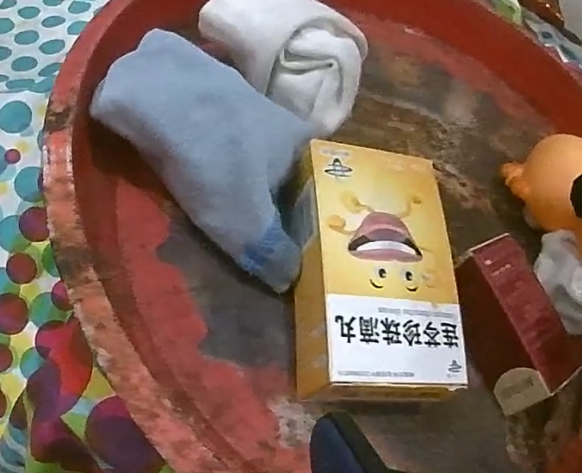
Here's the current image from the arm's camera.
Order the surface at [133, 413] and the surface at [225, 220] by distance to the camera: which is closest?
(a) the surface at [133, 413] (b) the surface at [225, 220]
(a) the surface at [133, 413]
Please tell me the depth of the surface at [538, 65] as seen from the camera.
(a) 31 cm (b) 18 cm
(a) 31 cm
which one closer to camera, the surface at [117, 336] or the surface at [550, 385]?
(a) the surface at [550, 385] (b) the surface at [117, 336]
(b) the surface at [117, 336]
